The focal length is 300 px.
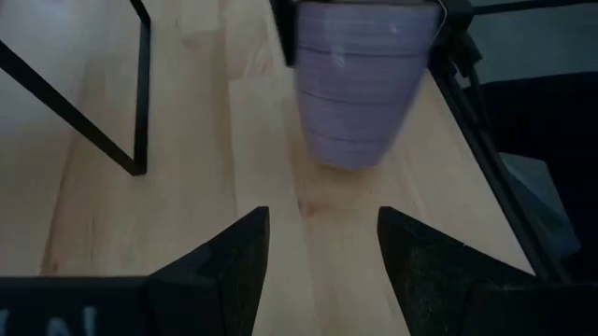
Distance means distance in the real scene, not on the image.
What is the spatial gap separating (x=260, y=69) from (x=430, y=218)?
207 millimetres

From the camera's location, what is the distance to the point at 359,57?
0.507 ft

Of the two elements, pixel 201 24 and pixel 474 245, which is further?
pixel 201 24

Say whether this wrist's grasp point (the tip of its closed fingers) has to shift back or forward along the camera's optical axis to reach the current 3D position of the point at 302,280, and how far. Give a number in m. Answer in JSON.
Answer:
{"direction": "forward", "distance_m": 0.093}

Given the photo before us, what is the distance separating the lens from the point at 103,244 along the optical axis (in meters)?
0.216

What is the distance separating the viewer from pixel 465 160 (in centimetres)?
25.1

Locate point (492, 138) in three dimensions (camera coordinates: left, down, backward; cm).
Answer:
(-16.6, -2.8, -26.0)

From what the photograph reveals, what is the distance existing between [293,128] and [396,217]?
0.593 ft

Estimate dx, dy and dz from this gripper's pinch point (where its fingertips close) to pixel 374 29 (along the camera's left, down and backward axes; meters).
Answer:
(-0.025, -0.086, -0.034)

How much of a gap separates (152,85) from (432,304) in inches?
11.87

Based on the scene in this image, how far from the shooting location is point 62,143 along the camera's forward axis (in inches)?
10.17

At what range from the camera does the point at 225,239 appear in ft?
0.256

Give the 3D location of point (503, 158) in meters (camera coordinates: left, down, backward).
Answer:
(-0.169, -0.010, -0.251)

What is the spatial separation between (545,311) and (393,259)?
0.050 m

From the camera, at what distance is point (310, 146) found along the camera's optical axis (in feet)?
0.700

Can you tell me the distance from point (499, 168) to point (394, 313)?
0.148 meters

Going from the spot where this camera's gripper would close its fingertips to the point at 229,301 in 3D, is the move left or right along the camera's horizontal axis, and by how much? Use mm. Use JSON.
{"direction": "left", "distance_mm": 25}

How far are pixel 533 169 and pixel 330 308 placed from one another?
204 millimetres

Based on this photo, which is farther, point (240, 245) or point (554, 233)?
point (554, 233)

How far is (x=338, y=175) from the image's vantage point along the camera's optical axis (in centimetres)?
24.3

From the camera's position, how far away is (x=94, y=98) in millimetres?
282

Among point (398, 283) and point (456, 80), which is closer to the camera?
point (398, 283)

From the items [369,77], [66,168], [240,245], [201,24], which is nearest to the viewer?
[240,245]

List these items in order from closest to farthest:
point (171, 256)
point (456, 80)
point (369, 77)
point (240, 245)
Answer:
1. point (240, 245)
2. point (369, 77)
3. point (171, 256)
4. point (456, 80)

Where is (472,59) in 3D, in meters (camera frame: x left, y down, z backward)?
(-0.151, -0.099, -0.265)

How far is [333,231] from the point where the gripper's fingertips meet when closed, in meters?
0.114

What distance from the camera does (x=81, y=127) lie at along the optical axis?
18.2cm
